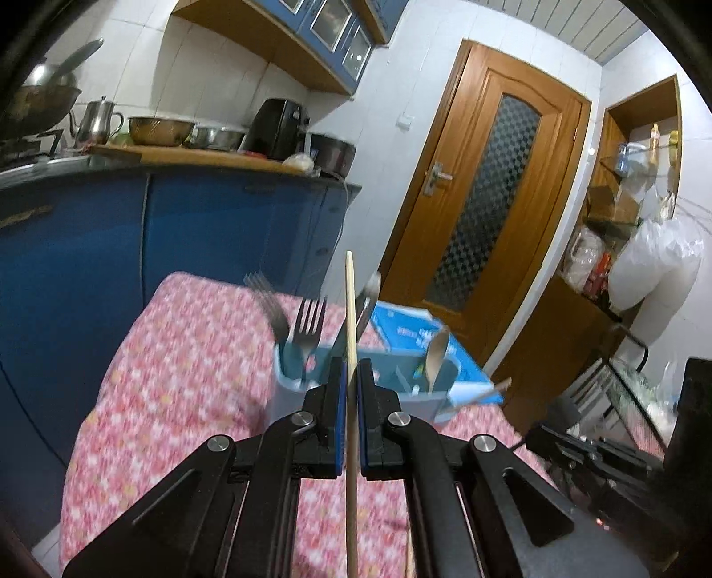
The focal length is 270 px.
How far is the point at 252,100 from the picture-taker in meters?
1.016

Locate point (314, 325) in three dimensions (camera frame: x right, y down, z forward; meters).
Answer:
(-0.035, 0.025, 0.235)

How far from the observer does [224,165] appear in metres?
0.518

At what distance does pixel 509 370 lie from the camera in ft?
4.342

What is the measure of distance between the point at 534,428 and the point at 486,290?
4.771ft

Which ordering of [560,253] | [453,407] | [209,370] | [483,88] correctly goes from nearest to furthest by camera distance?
[453,407] → [209,370] → [483,88] → [560,253]

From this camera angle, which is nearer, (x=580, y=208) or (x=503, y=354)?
(x=580, y=208)

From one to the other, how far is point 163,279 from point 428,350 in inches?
22.69

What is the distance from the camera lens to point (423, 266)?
56.71 inches

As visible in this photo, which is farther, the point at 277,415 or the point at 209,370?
the point at 209,370

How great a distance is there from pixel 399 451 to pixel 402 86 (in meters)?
1.723

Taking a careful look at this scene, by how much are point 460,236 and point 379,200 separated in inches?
19.62

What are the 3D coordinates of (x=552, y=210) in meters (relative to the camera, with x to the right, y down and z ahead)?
(1.107, -0.484, 1.186)

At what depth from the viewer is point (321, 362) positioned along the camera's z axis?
246 millimetres

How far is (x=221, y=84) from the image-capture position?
0.791 metres

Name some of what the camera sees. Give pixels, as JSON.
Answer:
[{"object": "wooden chopstick", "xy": [350, 311]}]

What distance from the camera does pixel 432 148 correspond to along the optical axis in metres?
1.237

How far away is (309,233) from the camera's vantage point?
47.12 inches
